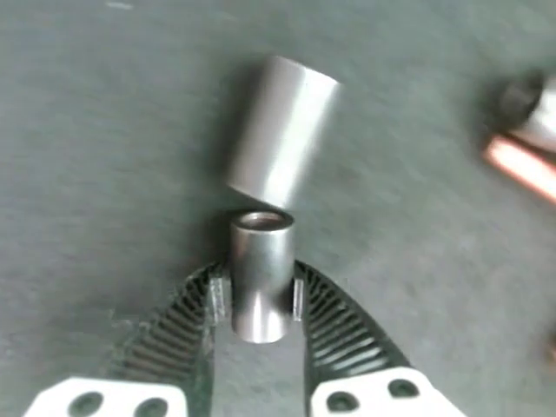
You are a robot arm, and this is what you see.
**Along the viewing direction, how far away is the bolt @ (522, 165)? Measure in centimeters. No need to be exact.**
The bolt @ (522, 165) lies at roughly 13 centimeters from the camera.

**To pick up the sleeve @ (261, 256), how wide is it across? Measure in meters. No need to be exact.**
Edge to edge, the sleeve @ (261, 256) spans 0.02 meters.

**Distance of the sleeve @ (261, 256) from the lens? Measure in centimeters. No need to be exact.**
In camera coordinates, the sleeve @ (261, 256) has a depth of 11 centimeters.

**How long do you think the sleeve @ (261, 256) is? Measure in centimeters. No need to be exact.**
The real-world length of the sleeve @ (261, 256) comes to approximately 4 centimeters.

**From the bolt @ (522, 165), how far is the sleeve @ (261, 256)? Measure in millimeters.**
In the real scene, the bolt @ (522, 165) and the sleeve @ (261, 256) are separated by 92 millimeters, point to point.

